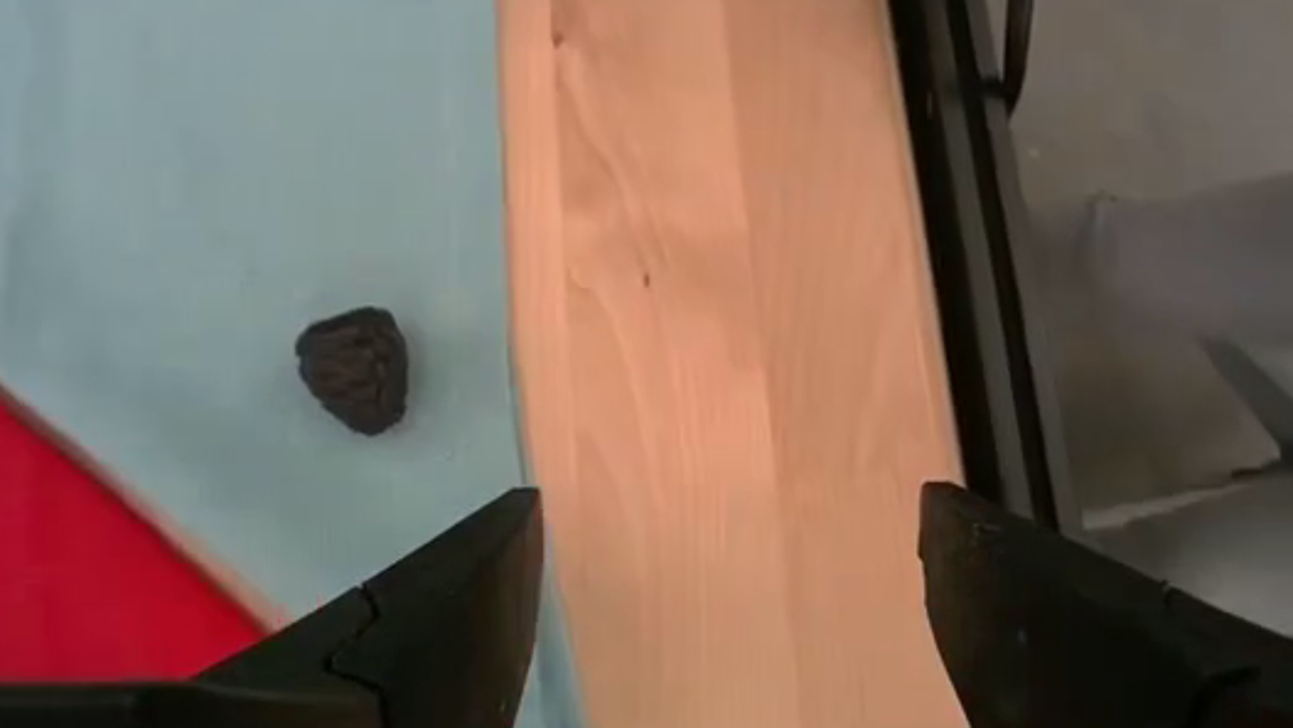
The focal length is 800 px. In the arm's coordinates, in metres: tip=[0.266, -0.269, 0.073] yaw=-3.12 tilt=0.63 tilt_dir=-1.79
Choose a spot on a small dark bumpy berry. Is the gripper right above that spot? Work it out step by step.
Small dark bumpy berry: pixel (350, 348)
Spot straight below the gripper: (630, 552)
Error right in the picture: about -0.061 m
Error up in the picture: about 0.040 m
Picture right, in the arm's axes = (cos(yaw), sin(yaw)) = (cos(-3.12), sin(-3.12)) = (-1.000, -0.022)
Picture up, in the arm's axes = (-sin(yaw), cos(yaw)) = (0.022, -1.000)
Move = error right * picture right + error up * picture up = -0.061 * (-1.000, -0.022) + 0.040 * (0.022, -1.000) = (0.062, -0.039) m
Goal = tip + move = (0.266, -0.269) + (0.062, -0.039) = (0.328, -0.308) m
Distance to move = sqrt(0.062^2 + (-0.039)^2) = 0.073 m
Lined up (within 0.02 m)? 0.073 >= 0.02, so no
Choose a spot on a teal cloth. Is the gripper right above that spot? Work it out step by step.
Teal cloth: pixel (175, 121)
Spot straight below the gripper: (630, 552)
Error right in the picture: about -0.107 m
Error up in the picture: about 0.096 m
Picture right, in the arm's axes = (cos(yaw), sin(yaw)) = (cos(-3.12), sin(-3.12)) = (-1.000, -0.022)
Picture up, in the arm's axes = (-sin(yaw), cos(yaw)) = (0.022, -1.000)
Move = error right * picture right + error up * picture up = -0.107 * (-1.000, -0.022) + 0.096 * (0.022, -1.000) = (0.109, -0.094) m
Goal = tip + move = (0.266, -0.269) + (0.109, -0.094) = (0.375, -0.363) m
Distance to move = sqrt(0.109^2 + (-0.094)^2) = 0.144 m
Lined up (within 0.02 m)? 0.144 >= 0.02, so no
